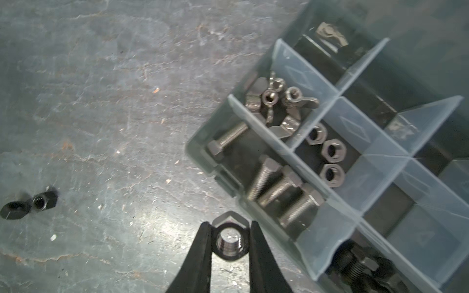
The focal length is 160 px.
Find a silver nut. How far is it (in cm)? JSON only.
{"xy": [334, 149], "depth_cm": 18.9}
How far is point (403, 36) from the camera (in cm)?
19.7
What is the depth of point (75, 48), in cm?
23.3
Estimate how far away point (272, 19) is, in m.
0.213
